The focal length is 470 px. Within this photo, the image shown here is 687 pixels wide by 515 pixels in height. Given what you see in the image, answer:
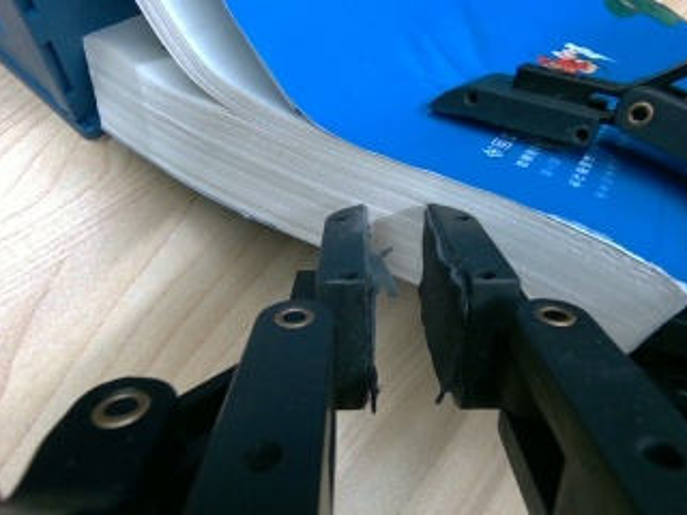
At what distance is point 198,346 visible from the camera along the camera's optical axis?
0.168 m

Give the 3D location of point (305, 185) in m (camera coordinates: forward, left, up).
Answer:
(0.120, 0.009, 0.018)

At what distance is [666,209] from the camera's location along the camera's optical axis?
11.8 centimetres

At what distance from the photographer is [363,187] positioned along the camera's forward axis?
0.366 feet

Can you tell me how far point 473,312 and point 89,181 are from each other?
6.00 inches

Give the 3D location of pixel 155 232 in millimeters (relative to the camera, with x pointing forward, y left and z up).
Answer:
(174, 68, 9)

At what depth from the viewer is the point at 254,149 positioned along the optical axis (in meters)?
0.121

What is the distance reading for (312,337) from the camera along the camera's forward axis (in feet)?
0.236

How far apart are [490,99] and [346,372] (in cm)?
8.5

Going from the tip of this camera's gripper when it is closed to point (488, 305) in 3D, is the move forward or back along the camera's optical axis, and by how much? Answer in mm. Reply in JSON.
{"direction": "back", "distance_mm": 33}

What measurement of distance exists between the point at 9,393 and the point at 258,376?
13.0 centimetres

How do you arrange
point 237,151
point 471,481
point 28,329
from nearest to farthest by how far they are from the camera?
point 237,151
point 28,329
point 471,481

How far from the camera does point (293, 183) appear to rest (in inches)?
4.82

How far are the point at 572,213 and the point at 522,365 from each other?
0.040m

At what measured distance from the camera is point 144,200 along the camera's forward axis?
6.92 inches

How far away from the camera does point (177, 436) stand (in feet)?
0.207

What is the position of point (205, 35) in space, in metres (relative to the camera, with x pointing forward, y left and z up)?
(0.115, 0.034, 0.054)

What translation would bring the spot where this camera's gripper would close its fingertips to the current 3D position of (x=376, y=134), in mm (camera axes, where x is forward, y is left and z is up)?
(0, 8, 31)

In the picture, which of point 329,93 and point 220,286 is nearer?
point 329,93

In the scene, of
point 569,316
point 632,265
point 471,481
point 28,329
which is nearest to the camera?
point 569,316

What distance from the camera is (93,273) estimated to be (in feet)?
0.543

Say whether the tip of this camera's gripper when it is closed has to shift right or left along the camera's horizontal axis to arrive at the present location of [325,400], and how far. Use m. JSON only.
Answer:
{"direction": "left", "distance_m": 0.018}

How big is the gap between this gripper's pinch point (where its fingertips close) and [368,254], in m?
0.022

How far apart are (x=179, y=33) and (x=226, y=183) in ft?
0.135

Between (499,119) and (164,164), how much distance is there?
0.328 ft

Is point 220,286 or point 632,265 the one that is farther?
point 220,286
